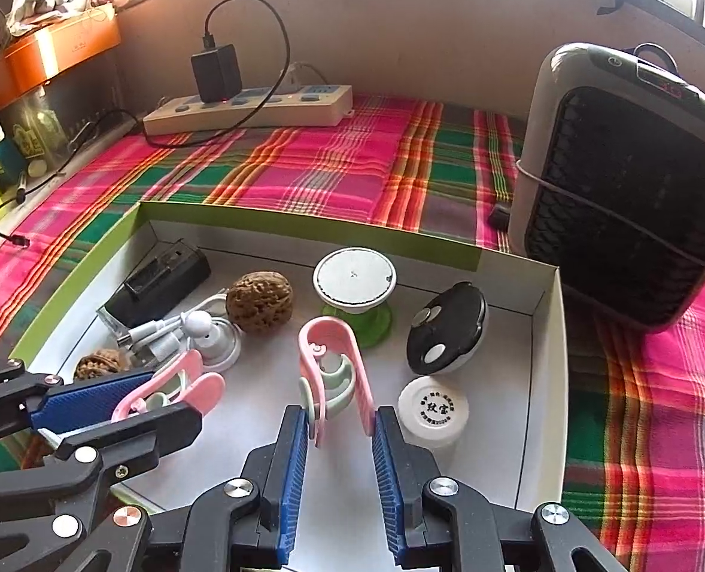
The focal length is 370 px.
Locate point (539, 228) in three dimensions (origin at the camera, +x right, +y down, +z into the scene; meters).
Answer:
(0.090, -0.029, 0.161)

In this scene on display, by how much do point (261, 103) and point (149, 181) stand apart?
0.132 metres

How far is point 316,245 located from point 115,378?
0.113m

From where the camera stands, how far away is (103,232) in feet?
0.806

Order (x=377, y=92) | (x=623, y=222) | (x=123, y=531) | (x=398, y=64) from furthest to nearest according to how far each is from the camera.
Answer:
(x=377, y=92)
(x=398, y=64)
(x=623, y=222)
(x=123, y=531)

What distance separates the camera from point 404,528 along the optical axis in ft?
0.219

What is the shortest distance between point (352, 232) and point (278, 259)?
0.163 ft

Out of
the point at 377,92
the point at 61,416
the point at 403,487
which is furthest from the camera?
the point at 377,92

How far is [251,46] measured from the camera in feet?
1.305

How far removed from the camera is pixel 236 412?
0.469ft

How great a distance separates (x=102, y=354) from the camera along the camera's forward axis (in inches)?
5.40

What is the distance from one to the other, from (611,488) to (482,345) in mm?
91

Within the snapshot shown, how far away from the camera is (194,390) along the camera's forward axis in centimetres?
12.3

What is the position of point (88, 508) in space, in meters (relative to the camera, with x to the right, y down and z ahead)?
(-0.067, 0.054, 0.062)

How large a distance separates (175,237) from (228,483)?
0.184 meters

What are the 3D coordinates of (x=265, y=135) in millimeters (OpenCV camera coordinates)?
(-83, -150, 336)

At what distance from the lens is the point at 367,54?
0.380m

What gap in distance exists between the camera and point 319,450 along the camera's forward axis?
5.17 inches

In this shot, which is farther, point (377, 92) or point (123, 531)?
point (377, 92)

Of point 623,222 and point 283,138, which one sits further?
point 283,138

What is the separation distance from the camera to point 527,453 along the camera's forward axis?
12.3 cm

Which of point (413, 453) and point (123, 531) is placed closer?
point (123, 531)

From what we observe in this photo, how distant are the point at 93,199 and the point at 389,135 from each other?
0.292 meters
